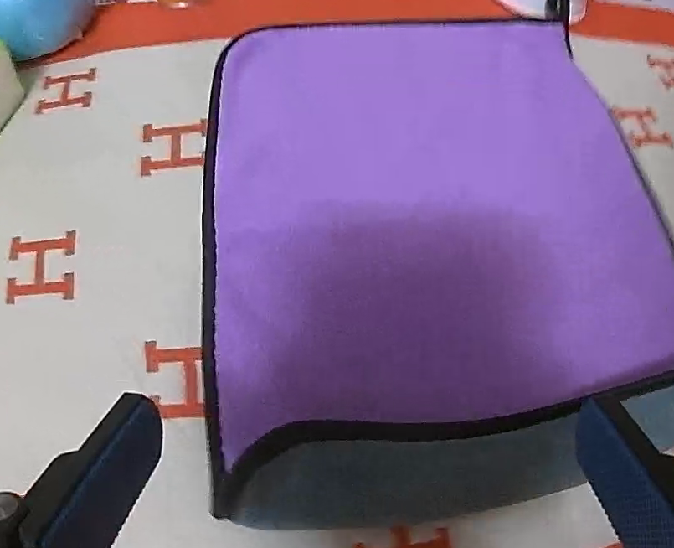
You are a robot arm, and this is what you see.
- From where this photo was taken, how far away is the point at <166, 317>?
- Close to 25.4 cm.
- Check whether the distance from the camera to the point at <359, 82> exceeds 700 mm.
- No.
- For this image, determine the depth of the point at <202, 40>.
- About 35.5 cm.
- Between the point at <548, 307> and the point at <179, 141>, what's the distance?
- I'd say 24.1 cm.
